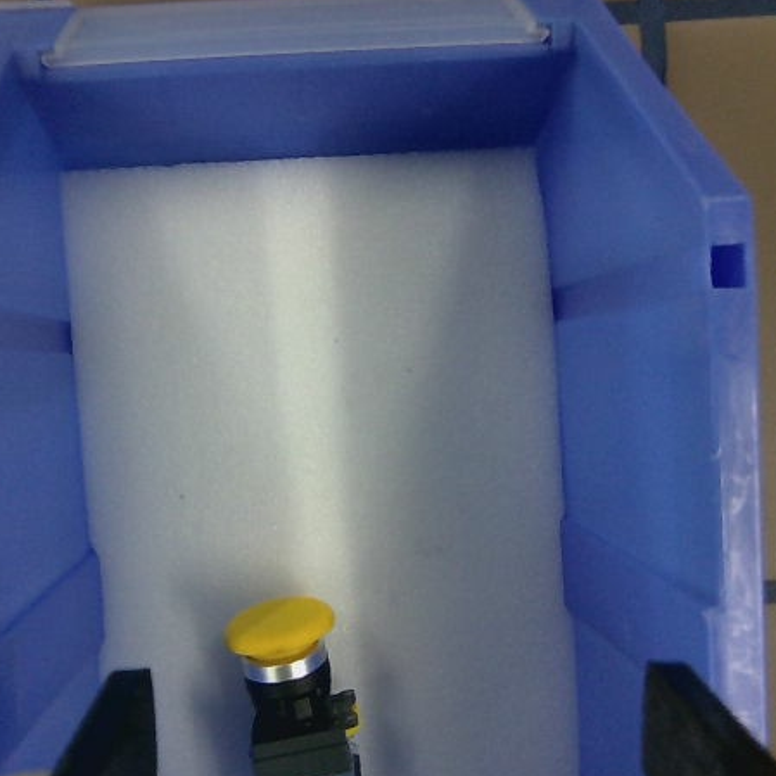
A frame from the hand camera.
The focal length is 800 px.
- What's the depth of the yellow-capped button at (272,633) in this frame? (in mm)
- 271 millimetres.
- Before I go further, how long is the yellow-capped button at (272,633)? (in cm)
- 3.7 centimetres.
